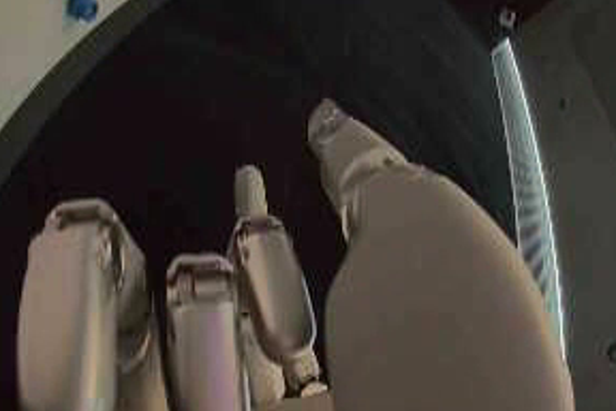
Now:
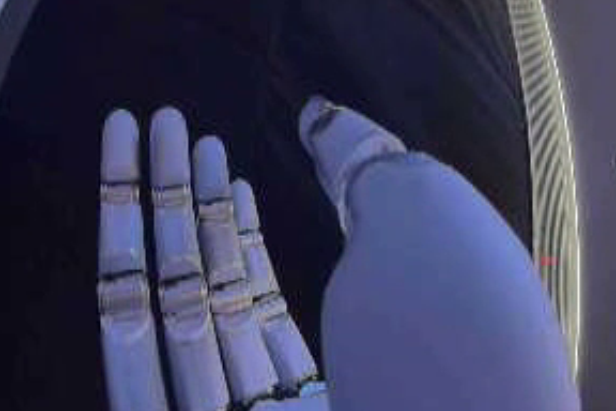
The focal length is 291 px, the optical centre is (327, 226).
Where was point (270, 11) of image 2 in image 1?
[280, 172]
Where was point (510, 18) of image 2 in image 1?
[512, 195]
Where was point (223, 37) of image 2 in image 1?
[228, 190]
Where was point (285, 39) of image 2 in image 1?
[291, 206]
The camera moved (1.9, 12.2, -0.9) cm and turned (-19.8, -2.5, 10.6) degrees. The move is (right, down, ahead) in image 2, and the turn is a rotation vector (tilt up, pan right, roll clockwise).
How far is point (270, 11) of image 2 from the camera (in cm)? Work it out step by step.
Match in image 1: (280, 172)
Lens distortion: too large to triangulate
Depth by eye: about 69.6 cm
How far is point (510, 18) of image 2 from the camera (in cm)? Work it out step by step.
Match in image 1: (512, 195)
Lens distortion: too large to triangulate
Depth by eye: about 136.6 cm
